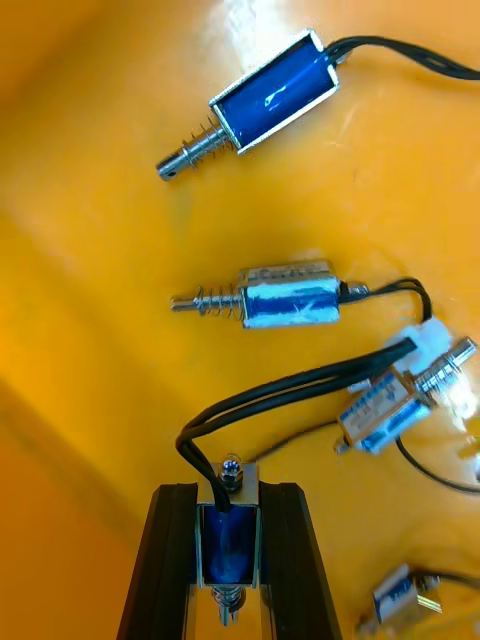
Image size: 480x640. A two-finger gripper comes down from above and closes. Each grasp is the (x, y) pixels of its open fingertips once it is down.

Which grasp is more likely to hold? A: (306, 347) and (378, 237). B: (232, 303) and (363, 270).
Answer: A

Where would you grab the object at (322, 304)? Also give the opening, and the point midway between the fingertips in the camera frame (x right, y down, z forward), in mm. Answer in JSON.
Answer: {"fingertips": [[300, 226], [302, 340]], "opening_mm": 39, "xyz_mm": [23, -8, 128]}

